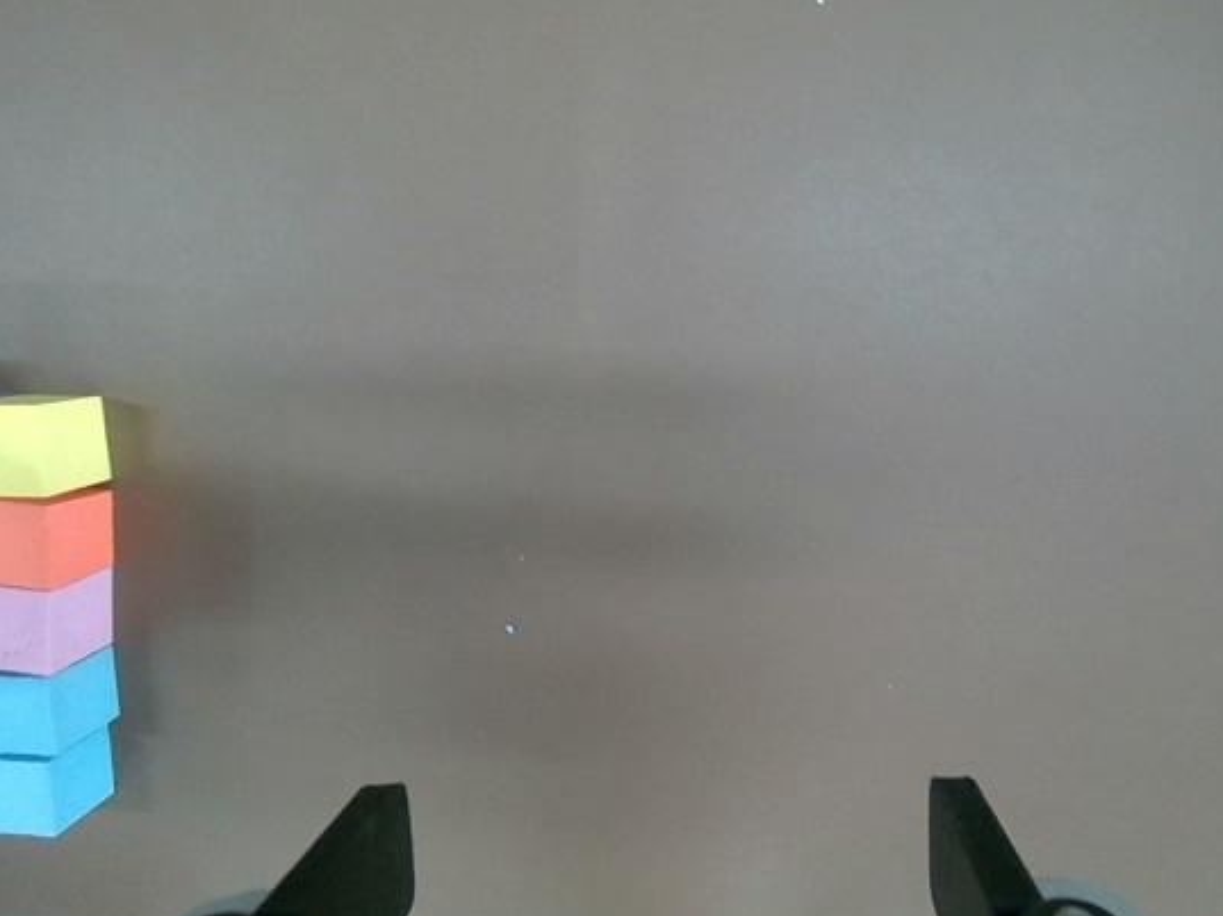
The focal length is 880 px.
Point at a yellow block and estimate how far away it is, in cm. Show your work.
Pixel: (48, 436)
Edges: (53, 397), (53, 495)
Size in the image = 495 - 397 = 98 px
True size ~ 6.6 cm
Distance = focal length * true size / size in the image = 880 * 6.6 / 98 = 59.3 cm
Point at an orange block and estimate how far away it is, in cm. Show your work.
Pixel: (53, 543)
Edges: (54, 497), (54, 589)
Size in the image = 589 - 497 = 92 px
True size ~ 6.4 cm
Distance = focal length * true size / size in the image = 880 * 6.4 / 92 = 61.2 cm
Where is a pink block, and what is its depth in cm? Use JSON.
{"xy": [48, 630], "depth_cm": 60.3}
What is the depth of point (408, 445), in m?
0.630
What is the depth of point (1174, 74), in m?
0.556
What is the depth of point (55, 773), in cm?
62.9
